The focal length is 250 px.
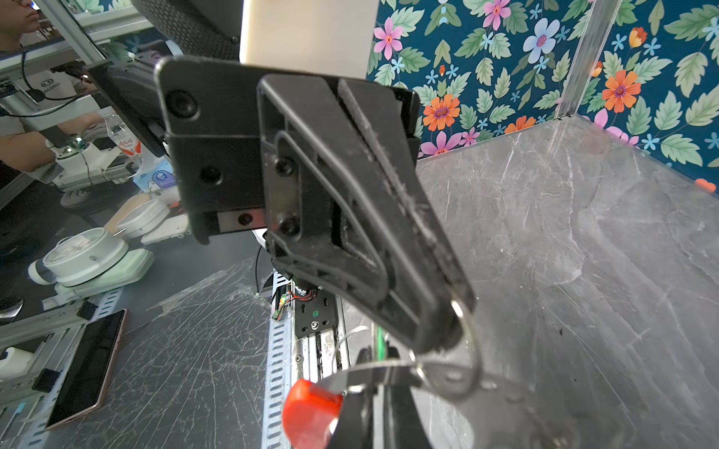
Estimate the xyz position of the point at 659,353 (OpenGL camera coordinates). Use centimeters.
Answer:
(36.5, -16.7, -32.6)

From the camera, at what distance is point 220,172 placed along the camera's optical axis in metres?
0.088

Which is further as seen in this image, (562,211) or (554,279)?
(562,211)

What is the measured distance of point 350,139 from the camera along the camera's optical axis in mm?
65

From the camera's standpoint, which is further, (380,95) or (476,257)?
(476,257)

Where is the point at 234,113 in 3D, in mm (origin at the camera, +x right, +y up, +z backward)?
(-44, 30, -77)

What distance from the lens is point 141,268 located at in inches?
21.11

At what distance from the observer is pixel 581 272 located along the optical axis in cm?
41.1

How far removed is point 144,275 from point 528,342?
0.746 meters

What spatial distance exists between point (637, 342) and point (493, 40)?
1.982ft

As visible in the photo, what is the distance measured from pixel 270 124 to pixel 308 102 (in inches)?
0.61

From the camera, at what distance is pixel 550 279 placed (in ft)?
1.351

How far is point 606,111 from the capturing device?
0.645 m

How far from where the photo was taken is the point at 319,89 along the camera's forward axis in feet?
0.251

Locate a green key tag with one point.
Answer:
[381,339]

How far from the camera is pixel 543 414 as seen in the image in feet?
1.004

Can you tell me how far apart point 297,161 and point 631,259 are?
1.820ft

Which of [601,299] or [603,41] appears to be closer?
[601,299]
